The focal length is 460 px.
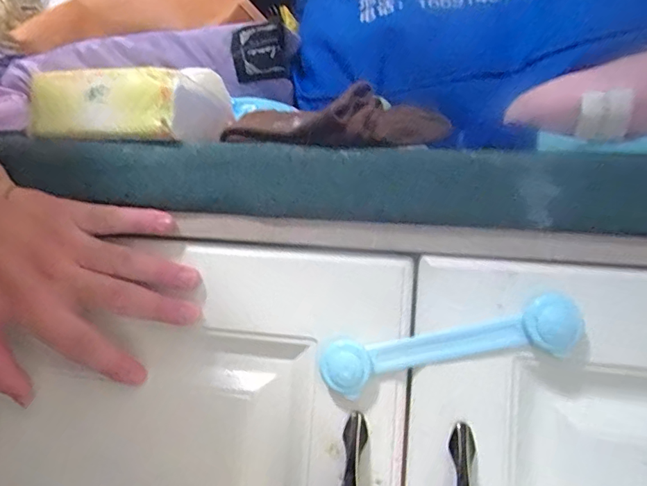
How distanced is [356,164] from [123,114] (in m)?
0.171

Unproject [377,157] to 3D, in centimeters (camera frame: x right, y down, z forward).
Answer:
(3.6, -5.7, 30.8)

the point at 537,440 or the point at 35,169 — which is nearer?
the point at 537,440

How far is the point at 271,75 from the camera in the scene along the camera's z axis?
515 mm

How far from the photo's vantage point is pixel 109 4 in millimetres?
606

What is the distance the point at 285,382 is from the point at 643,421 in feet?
0.720

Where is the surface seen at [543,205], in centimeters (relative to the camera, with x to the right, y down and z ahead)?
(13.7, -2.3, 28.8)

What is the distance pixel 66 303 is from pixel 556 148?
0.337 m

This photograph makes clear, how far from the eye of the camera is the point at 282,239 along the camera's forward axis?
0.320 m

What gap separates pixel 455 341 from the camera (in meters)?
0.290

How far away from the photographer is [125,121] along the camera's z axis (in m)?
0.331

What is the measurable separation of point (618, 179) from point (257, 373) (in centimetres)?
26.3

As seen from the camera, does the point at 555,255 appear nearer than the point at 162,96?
Yes

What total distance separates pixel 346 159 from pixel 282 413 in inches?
6.89

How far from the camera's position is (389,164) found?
1.002ft

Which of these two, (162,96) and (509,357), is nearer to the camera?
(509,357)

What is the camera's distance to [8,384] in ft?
1.029

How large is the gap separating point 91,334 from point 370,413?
0.629 feet

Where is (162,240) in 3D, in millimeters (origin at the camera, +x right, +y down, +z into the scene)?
(-115, -2, 329)

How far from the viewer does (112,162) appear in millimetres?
333

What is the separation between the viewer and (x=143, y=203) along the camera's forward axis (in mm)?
327
